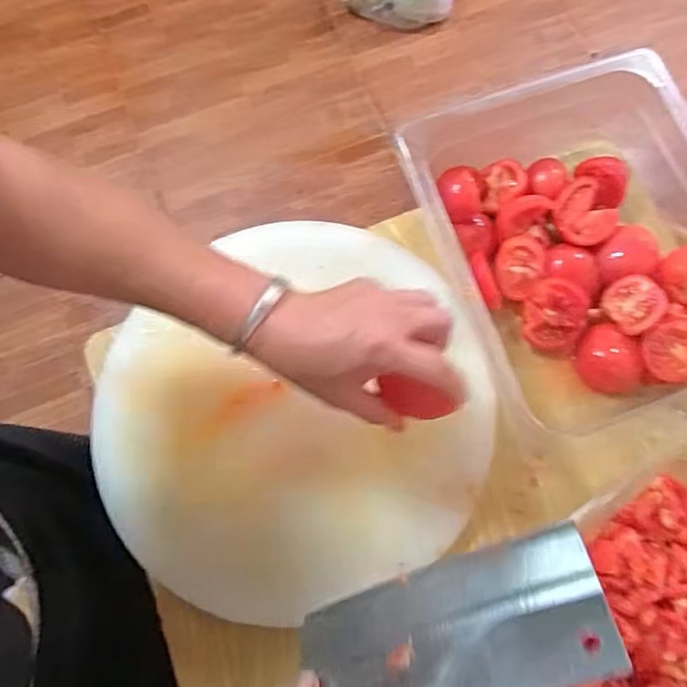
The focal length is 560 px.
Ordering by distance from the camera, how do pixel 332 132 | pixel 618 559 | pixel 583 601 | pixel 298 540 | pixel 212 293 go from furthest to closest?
pixel 332 132 > pixel 298 540 > pixel 618 559 > pixel 212 293 > pixel 583 601

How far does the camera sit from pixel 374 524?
0.501 metres

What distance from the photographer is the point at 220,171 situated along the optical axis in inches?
58.06

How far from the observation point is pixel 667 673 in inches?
15.45

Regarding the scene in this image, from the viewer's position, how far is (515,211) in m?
0.518

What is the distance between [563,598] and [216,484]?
1.068ft

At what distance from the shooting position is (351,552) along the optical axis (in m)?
0.495

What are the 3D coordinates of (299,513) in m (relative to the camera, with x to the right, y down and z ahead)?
(-0.036, 0.154, 0.513)

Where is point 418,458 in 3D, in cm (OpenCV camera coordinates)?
(7.2, 10.6, 50.7)

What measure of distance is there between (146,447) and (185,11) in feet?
4.703

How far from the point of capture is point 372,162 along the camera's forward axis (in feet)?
4.610

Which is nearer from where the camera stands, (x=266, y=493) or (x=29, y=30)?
(x=266, y=493)

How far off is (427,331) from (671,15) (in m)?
1.626

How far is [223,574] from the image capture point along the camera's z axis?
0.503m

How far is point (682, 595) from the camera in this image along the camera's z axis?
1.347ft

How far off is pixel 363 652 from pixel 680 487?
0.306 metres

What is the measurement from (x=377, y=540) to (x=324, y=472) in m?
0.078

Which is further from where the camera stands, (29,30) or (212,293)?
(29,30)

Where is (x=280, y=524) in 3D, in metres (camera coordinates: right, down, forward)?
(-0.052, 0.163, 0.512)

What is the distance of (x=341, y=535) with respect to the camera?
0.502 meters

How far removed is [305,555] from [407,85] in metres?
1.344

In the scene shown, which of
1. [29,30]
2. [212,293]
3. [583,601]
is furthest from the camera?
[29,30]

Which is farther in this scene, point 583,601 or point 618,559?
point 618,559
